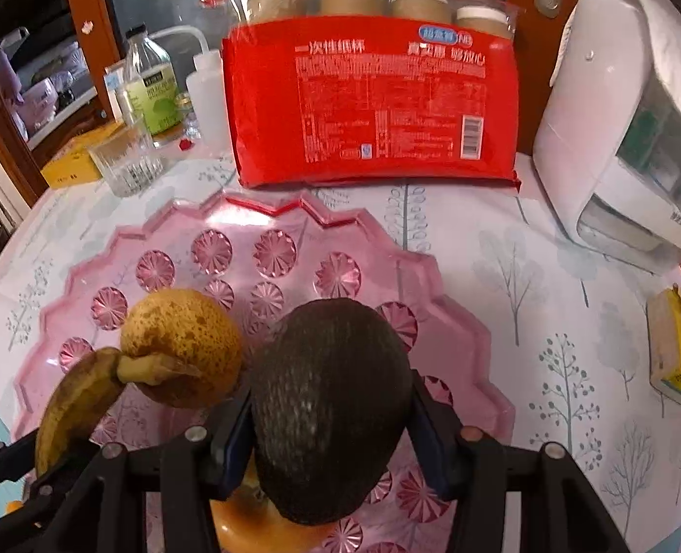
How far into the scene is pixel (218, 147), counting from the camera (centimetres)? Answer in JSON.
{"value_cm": 33.1}
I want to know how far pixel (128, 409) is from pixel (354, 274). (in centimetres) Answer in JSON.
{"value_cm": 17.3}
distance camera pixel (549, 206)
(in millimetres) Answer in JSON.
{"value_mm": 279}
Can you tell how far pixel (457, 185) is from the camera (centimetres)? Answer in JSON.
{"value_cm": 28.7}
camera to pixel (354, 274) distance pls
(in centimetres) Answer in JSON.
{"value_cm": 16.5}
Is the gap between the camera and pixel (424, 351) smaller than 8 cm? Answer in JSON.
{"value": false}
